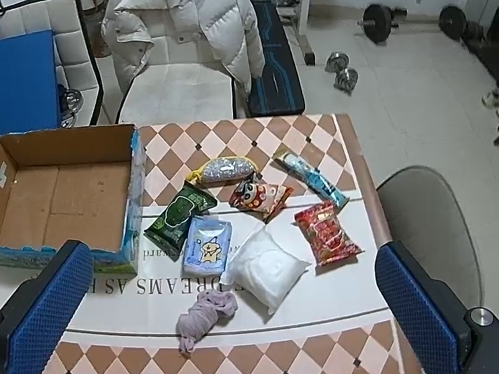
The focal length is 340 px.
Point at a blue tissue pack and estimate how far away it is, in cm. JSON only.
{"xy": [207, 244], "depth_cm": 55.1}
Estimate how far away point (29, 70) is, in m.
1.060
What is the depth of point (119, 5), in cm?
113.4
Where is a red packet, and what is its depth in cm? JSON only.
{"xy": [327, 232], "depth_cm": 55.9}
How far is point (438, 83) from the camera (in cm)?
195.1
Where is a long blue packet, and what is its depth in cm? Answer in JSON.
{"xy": [310, 179], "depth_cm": 64.3}
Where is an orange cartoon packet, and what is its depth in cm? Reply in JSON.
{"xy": [259, 197], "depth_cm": 59.7}
